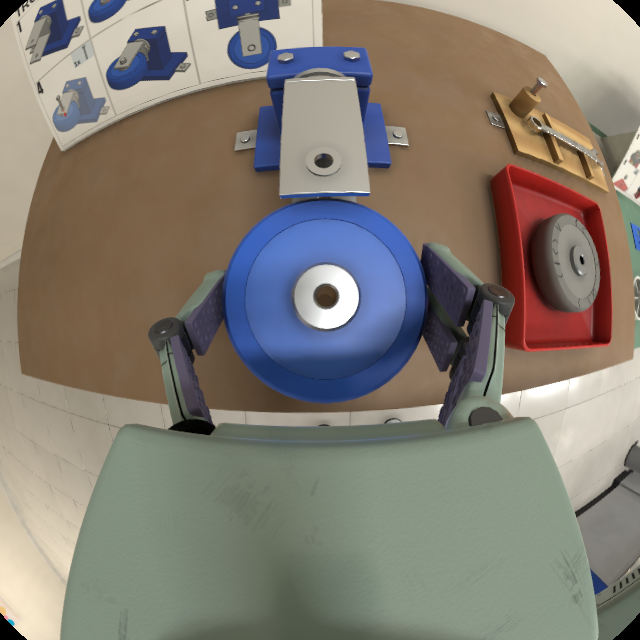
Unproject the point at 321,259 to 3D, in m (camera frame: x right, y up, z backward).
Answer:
(0.001, 0.027, -0.116)

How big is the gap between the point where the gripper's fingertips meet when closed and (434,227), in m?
0.136

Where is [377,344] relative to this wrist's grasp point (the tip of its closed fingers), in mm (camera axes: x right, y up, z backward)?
(24, -27, 14)

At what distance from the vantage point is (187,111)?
0.205 m

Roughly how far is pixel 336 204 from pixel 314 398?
0.296 feet

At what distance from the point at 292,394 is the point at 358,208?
0.091m

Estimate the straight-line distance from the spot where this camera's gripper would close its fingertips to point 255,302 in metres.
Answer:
0.035

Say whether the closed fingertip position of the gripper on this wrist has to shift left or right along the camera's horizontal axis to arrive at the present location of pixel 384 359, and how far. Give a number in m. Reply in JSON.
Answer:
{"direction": "right", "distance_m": 0.027}

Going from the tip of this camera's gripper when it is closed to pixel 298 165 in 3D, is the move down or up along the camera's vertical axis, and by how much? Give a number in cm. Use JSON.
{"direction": "up", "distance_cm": 5.4}

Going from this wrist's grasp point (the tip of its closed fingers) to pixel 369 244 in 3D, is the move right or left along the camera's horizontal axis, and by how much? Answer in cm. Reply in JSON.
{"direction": "right", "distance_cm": 2.0}

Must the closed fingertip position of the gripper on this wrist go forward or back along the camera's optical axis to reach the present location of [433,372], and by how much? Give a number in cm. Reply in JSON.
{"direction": "forward", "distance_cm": 7.4}

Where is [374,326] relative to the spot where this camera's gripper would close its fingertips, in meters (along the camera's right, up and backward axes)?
(0.022, -0.019, 0.013)

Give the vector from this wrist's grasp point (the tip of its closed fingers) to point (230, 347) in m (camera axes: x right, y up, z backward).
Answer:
(-0.076, -0.039, -0.077)

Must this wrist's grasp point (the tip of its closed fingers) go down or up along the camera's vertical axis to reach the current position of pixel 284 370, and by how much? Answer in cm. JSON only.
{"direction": "down", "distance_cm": 3.8}

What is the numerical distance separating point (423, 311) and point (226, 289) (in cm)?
9.1

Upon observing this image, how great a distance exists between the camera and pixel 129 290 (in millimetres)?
209

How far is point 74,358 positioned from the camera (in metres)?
0.212

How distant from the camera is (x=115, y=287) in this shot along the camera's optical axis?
0.686ft

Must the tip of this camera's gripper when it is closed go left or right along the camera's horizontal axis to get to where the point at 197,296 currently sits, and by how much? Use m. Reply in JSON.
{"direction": "left", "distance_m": 0.057}

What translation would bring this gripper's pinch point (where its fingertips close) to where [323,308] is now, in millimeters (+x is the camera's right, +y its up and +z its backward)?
(-1, -11, 20)
